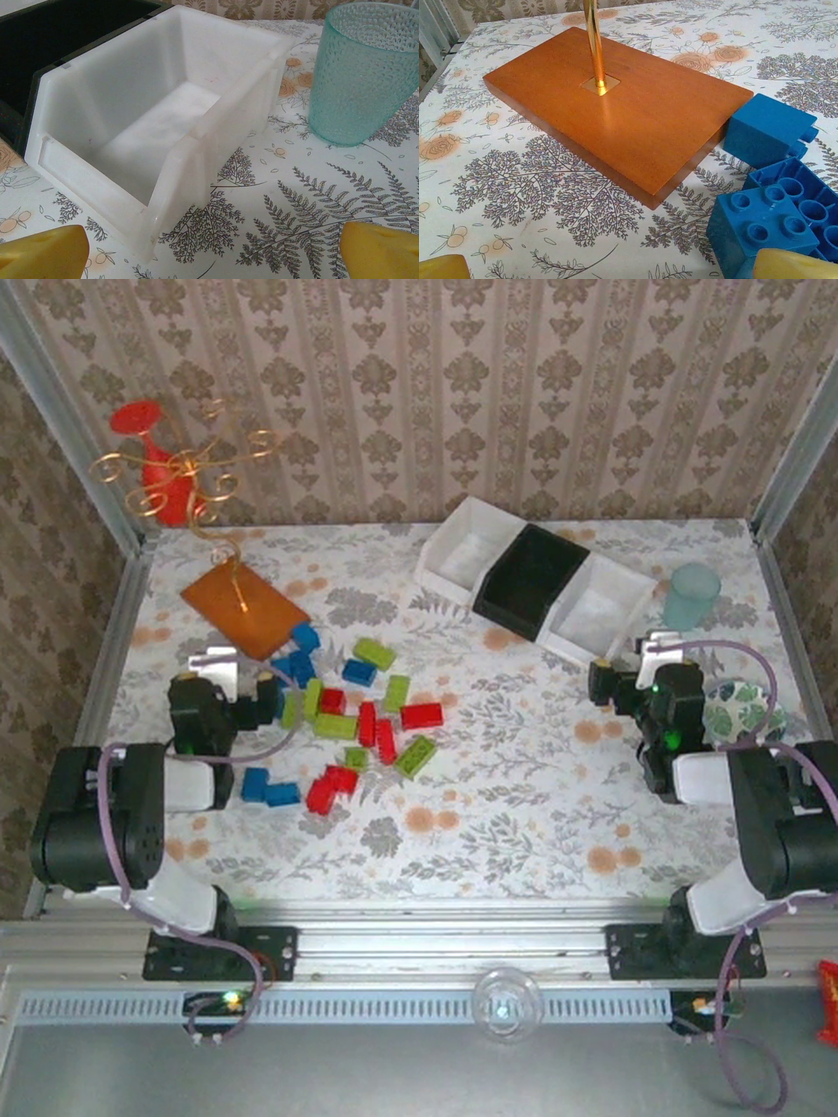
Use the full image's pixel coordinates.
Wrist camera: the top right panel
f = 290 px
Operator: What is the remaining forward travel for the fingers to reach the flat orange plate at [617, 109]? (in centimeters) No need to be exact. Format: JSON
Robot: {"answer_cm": 15}
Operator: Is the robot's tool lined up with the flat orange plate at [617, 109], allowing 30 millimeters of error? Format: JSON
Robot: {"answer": true}
